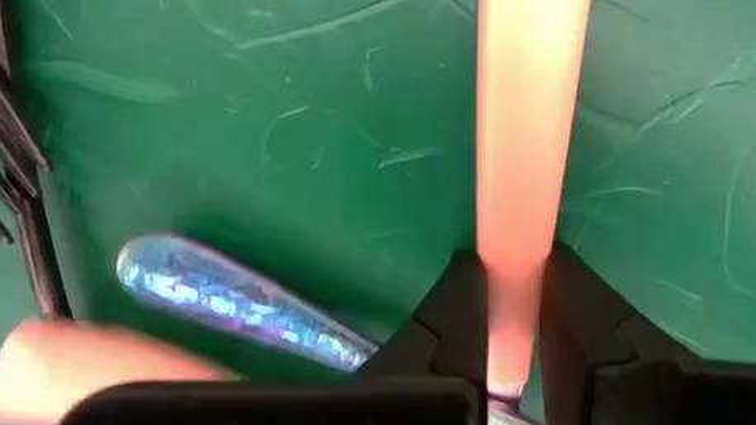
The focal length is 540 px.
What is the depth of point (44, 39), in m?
0.088
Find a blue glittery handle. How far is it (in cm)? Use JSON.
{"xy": [230, 296], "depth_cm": 9.3}
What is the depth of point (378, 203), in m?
0.096
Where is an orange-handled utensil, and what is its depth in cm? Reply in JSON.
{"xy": [532, 80], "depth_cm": 7.7}
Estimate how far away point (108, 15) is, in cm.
8.7
